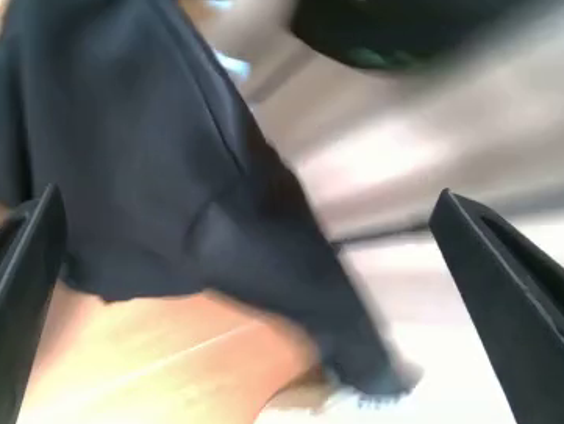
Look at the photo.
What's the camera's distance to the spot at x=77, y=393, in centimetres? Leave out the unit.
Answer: 108.2
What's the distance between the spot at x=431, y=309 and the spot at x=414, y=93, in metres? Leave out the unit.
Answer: 0.450
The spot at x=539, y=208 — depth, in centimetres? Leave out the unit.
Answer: 77.2
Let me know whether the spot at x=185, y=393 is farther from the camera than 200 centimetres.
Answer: no
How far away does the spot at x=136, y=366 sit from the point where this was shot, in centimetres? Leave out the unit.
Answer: 115.0
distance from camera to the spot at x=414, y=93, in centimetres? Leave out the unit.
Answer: 83.9
